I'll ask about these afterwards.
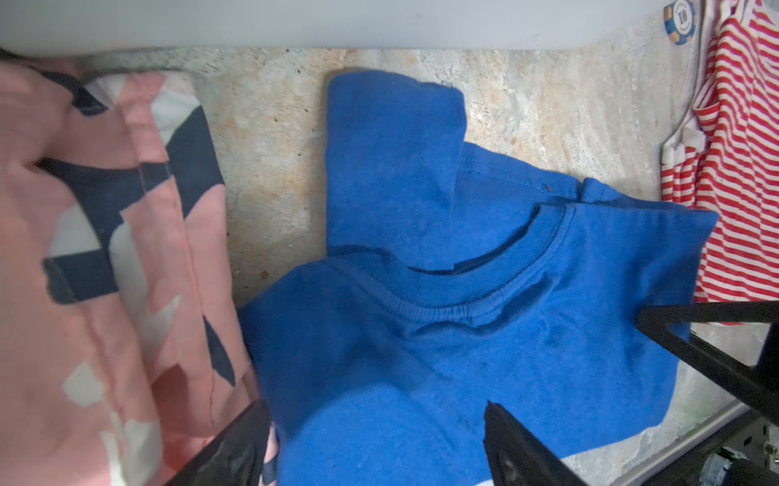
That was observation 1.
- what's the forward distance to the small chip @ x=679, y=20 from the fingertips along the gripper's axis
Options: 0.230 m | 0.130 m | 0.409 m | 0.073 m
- 0.230 m
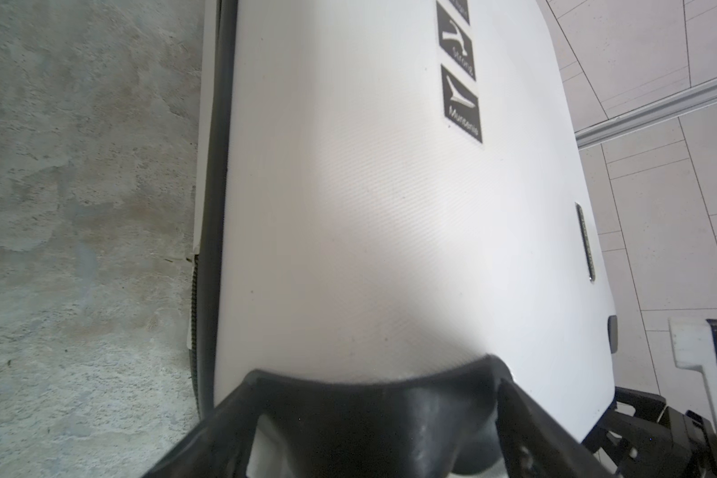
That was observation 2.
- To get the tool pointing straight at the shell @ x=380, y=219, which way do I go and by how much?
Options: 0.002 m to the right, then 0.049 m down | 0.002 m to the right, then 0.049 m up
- 0.002 m to the right, then 0.049 m up
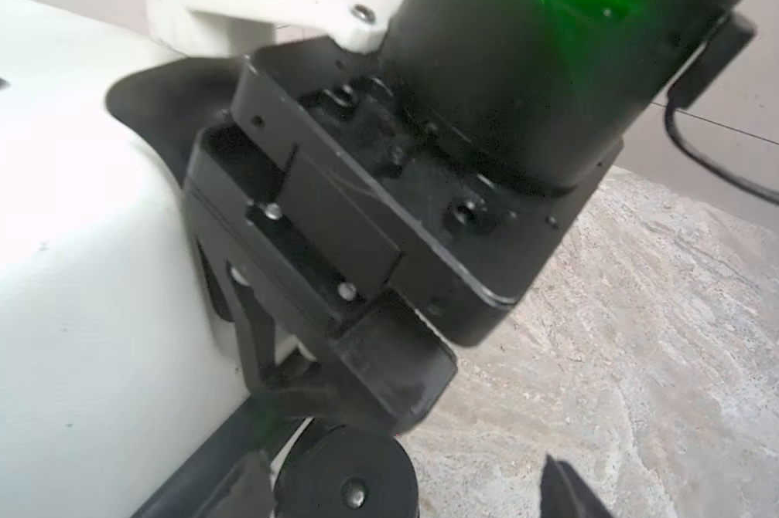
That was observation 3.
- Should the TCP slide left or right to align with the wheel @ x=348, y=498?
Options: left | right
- left
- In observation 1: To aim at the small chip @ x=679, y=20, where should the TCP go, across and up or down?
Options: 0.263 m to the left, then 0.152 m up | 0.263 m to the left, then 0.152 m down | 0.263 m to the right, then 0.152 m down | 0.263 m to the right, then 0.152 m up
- 0.263 m to the right, then 0.152 m up
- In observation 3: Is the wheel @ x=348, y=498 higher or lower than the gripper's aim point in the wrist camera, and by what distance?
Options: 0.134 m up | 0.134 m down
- 0.134 m down
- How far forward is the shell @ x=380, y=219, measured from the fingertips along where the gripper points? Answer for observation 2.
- 0.019 m
